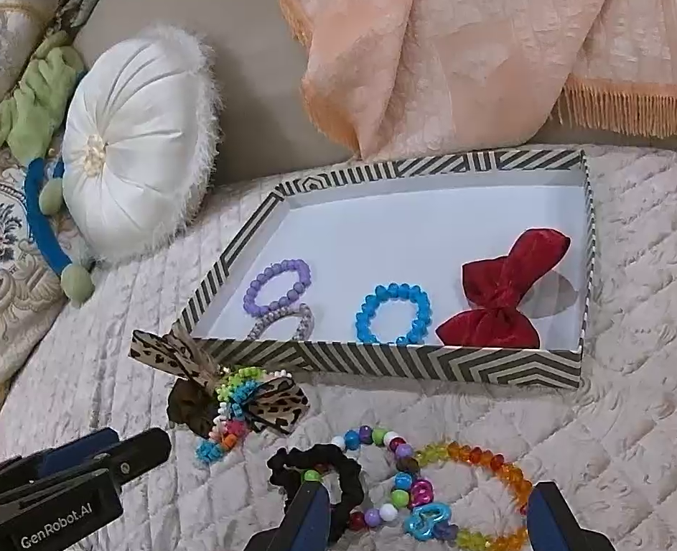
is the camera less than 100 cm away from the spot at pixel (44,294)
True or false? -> True
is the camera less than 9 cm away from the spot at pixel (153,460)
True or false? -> False
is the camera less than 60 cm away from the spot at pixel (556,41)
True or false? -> True
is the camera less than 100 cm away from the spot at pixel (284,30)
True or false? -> True
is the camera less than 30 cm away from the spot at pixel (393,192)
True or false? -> False
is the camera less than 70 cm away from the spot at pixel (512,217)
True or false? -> True
